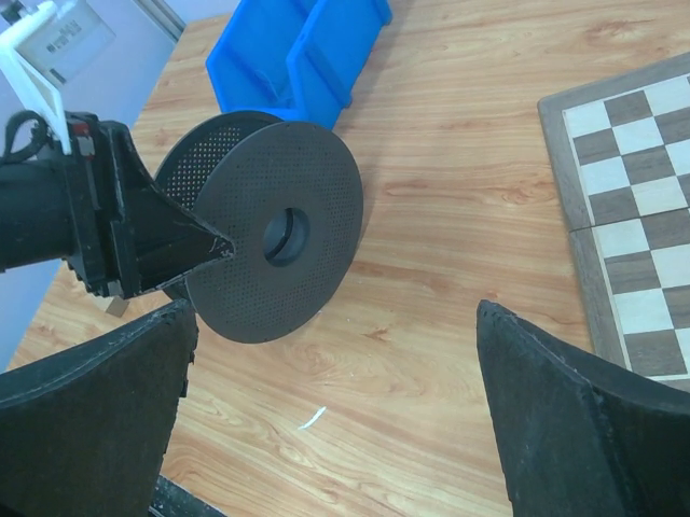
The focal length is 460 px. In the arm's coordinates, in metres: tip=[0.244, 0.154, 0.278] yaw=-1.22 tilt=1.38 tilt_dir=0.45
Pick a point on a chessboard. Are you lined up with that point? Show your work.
Chessboard: at (678, 139)
Going straight down, the gripper lands at: (497, 420)
Offset right in the picture ≈ 0.173 m
Offset up in the picture ≈ 0.194 m
Picture right, in the arm's axes = (cos(yaw), sin(yaw)) = (cos(-1.22), sin(-1.22)) = (0.344, -0.939)
Picture up, in the arm's axes = (-sin(yaw), cos(yaw)) = (0.939, 0.344)
Move = offset right × picture right + offset up × picture up = 0.173 × (0.344, -0.939) + 0.194 × (0.939, 0.344) = (0.242, -0.096) m
New position = tip + move = (0.244, 0.154) + (0.242, -0.096) = (0.486, 0.058) m
Distance to move = √(0.242² + (-0.096)²) = 0.260 m
Lined up (within 0.02 m)? 0.260 ≥ 0.02, so no
